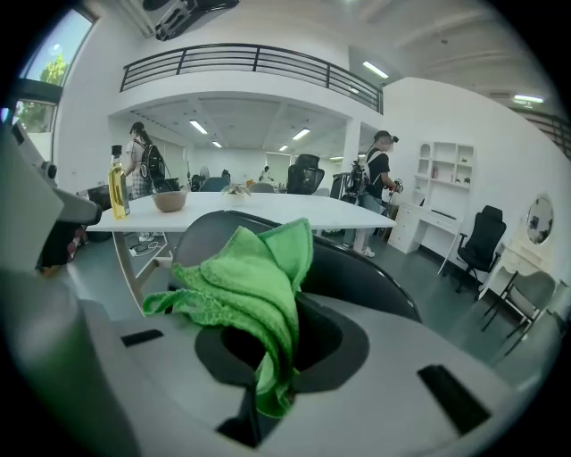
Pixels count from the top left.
How far away does pixel column 374, row 163 sit from the point where this was shot?
Answer:
1.19 metres
Please report the distance between the lens and pixel column 405, row 248.
Answer:
1.61 metres
Of pixel column 383, row 146 and pixel column 321, row 127, which has the smaller depth?
Answer:
pixel column 383, row 146
Does pixel column 163, row 253 sit beyond the 0.36 metres mark from the camera? Answer yes or no.
Answer:
yes
Need to know the nearer one: pixel column 268, row 104 or pixel column 410, row 228.
Answer:
pixel column 410, row 228
